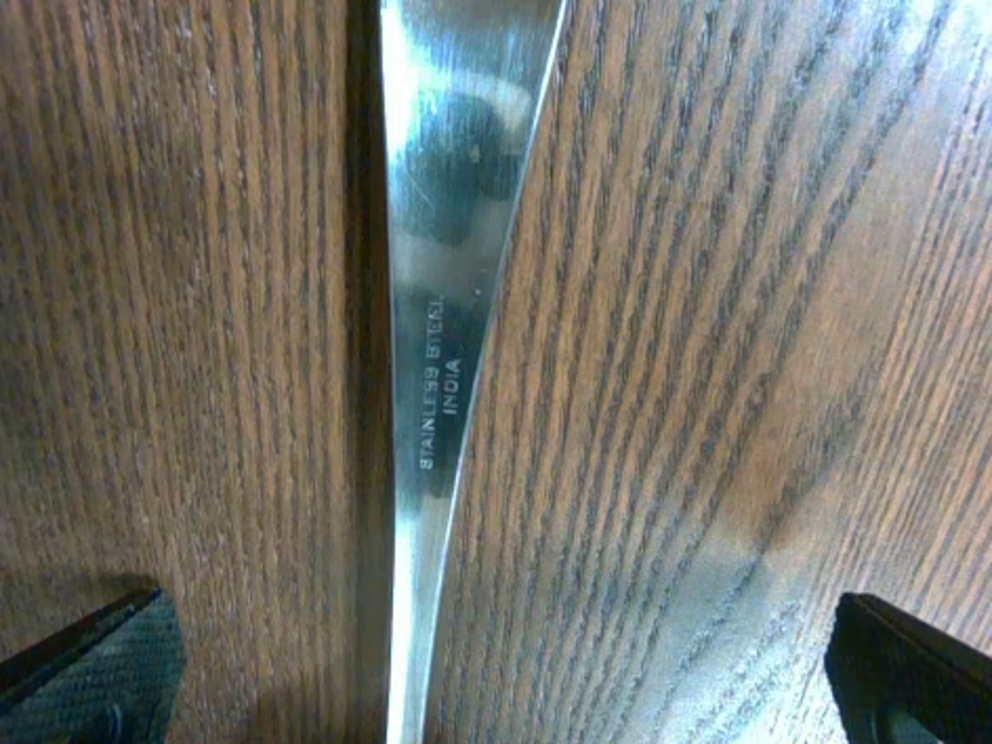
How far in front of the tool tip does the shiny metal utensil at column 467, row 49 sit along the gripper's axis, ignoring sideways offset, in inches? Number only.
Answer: 0.3
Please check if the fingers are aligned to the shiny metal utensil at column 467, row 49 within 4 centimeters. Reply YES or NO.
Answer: NO
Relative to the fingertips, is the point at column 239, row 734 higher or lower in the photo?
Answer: lower
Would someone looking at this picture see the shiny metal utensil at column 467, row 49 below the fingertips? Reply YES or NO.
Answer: NO
